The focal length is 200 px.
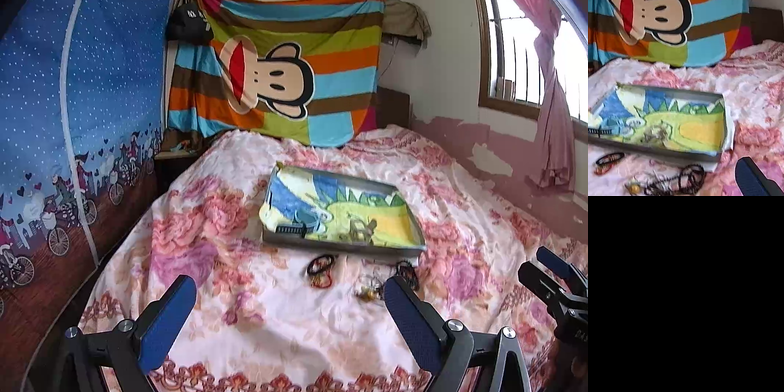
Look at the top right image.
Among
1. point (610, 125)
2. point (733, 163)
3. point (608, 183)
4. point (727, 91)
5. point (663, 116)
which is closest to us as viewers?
point (608, 183)

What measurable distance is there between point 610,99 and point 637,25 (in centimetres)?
110.1

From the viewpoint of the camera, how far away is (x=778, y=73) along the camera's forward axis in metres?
1.017

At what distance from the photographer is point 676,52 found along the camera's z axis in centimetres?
143.2

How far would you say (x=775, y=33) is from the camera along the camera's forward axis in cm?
174.9

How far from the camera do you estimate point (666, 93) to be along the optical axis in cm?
61.4

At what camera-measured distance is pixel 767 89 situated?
0.823 meters

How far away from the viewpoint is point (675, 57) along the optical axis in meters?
1.402

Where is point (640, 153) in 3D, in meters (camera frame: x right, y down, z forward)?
(-0.101, 0.125, 0.417)

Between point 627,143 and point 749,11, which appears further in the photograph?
point 749,11

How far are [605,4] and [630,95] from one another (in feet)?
4.030

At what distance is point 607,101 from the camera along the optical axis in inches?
22.26

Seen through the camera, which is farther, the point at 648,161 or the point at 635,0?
the point at 635,0

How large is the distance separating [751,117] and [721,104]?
0.110 metres

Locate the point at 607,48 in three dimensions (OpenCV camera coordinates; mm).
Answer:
(-610, -397, 1407)

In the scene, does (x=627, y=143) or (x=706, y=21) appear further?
(x=706, y=21)

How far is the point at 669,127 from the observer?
0.503 metres

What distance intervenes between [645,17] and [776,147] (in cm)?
149.9

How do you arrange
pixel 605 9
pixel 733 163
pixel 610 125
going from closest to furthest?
1. pixel 733 163
2. pixel 610 125
3. pixel 605 9

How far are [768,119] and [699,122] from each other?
23.1 cm

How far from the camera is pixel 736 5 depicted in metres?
1.461

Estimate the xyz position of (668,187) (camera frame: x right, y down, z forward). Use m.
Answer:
(-0.030, 0.172, 0.346)

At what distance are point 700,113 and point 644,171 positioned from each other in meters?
0.244
